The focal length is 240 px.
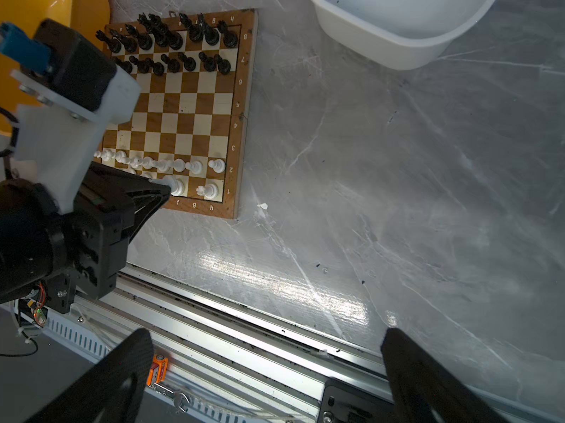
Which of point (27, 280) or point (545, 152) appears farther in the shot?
point (545, 152)

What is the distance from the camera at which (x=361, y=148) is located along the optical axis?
0.886 ft

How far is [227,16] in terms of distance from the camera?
0.934 ft

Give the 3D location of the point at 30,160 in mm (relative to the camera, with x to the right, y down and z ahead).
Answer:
(-147, -28, 129)

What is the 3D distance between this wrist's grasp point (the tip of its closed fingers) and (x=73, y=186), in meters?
0.138

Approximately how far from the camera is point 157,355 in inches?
13.30

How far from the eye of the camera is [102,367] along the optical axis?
0.070 meters

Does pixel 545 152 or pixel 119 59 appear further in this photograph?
pixel 119 59

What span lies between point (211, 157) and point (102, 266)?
0.585 ft

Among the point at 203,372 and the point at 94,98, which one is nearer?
the point at 94,98

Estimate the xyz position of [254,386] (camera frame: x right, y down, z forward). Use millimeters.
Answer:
(-37, 211, 309)

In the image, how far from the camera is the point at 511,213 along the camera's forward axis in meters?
0.242

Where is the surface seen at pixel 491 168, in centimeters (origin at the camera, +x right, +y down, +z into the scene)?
(20.2, -3.9, 24.4)

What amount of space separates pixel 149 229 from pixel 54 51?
26.0 cm

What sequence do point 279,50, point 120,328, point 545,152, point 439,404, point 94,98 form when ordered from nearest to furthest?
point 439,404
point 94,98
point 545,152
point 279,50
point 120,328

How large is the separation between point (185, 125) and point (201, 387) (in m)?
0.334

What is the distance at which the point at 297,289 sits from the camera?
291 millimetres

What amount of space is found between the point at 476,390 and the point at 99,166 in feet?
1.306

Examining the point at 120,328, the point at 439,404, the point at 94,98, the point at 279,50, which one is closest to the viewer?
the point at 439,404

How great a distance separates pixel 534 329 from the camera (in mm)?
241

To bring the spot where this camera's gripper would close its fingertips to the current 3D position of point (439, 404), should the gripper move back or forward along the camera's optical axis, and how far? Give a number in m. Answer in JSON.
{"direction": "back", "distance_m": 0.026}

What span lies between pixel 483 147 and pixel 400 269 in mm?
138

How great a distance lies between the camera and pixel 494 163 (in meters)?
0.244

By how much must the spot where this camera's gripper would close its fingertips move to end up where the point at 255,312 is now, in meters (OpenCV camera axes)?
(-0.029, 0.074, 0.213)

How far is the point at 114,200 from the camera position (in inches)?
5.89

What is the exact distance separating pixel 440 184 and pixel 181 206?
0.300 m

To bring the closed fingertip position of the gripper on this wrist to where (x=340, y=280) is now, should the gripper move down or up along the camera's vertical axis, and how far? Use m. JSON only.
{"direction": "down", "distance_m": 0.026}
